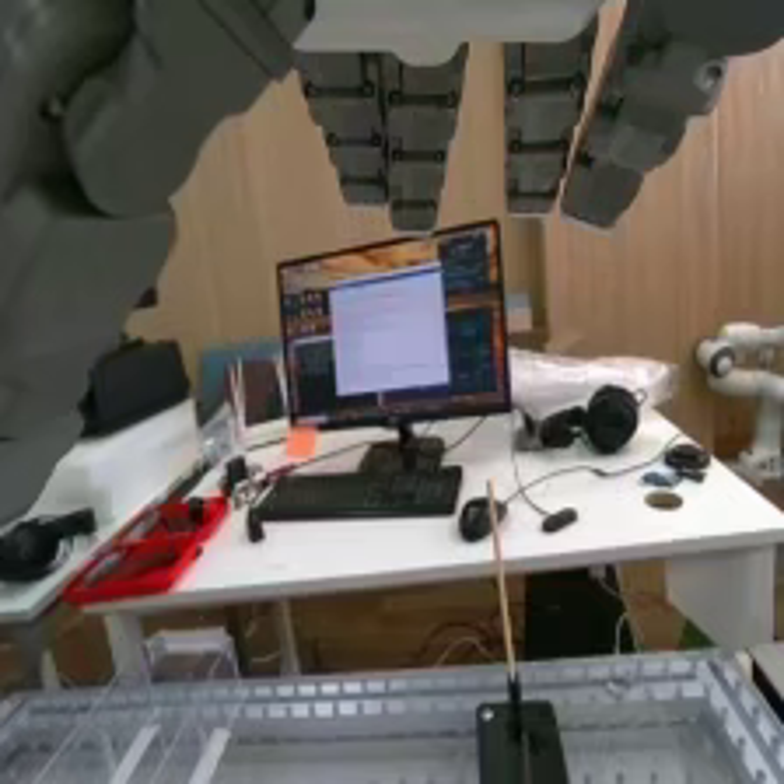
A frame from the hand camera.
Between the mouse at [474, 519] and the monitor, the object deeper in the scene is the monitor.
The maximum extent of the monitor is roughly 50.7 centimetres.
The estimated depth of the keyboard from the camera is 93.1 centimetres.
